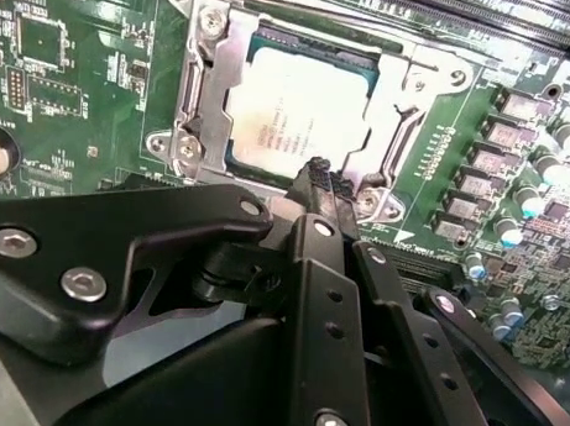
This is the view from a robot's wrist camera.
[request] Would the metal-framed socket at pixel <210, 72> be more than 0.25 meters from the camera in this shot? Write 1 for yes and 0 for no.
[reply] 0
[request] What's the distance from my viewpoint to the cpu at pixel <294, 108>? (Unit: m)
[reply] 0.166
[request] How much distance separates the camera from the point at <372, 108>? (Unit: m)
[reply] 0.165
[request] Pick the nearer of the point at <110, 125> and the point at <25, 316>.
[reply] point at <25, 316>
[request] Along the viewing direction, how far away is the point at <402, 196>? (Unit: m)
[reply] 0.190
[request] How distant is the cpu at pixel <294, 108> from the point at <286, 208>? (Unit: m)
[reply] 0.049
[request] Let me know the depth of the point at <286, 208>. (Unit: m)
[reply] 0.131
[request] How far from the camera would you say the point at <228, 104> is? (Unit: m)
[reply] 0.168
